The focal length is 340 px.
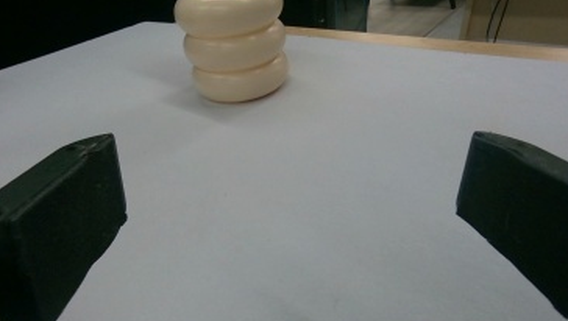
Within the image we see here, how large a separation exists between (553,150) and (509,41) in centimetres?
137.1

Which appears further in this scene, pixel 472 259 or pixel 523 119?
pixel 523 119

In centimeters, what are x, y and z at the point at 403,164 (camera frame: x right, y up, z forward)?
(8.0, -0.3, 23.4)

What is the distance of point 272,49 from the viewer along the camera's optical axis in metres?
0.31

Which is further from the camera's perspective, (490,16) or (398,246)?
(490,16)

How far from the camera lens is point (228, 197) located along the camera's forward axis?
22.5 cm

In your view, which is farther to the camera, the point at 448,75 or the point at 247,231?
the point at 448,75

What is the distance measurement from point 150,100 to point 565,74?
402 millimetres

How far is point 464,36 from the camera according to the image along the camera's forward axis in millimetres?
1421

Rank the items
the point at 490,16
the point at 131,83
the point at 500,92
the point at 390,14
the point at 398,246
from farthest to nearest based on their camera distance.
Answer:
1. the point at 390,14
2. the point at 490,16
3. the point at 131,83
4. the point at 500,92
5. the point at 398,246

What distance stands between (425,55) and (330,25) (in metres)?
1.35

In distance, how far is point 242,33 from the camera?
11.59 inches

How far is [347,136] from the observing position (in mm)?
269

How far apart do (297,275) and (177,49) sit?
44.3 cm

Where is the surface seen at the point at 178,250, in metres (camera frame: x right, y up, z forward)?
(-0.060, -0.051, 0.192)

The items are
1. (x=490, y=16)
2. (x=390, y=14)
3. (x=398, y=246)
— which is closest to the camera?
(x=398, y=246)

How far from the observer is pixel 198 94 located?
362 millimetres

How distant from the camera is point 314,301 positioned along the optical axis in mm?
160

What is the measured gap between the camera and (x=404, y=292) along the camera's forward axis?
0.16 meters

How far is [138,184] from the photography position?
0.800 ft

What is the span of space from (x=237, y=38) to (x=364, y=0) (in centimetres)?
199.4

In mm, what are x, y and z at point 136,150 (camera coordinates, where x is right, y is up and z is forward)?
(-126, 9, 282)

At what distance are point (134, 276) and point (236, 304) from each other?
0.199 feet
